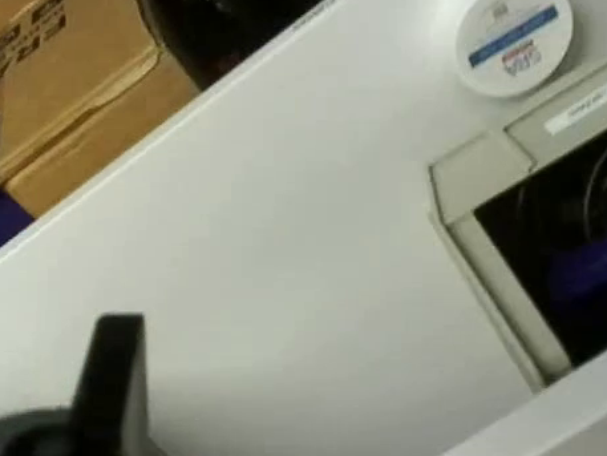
Less than 50 cm from the camera: is that where the spot at pixel [433, 261] is? (yes/no)
No
What's the 3D distance the spot at pixel [310, 339] to the spot at pixel [437, 92] (centimetres)? Number only.
18.2
How far from the camera would you say the spot at pixel [437, 92] is (centimetres)? Number only.
60.0
please estimate depth for the spot at pixel [478, 362]
Report lengths in centimetres. Number only.
68.8
The spot at pixel [251, 370] — depth (centimetres)? Number only.
65.5
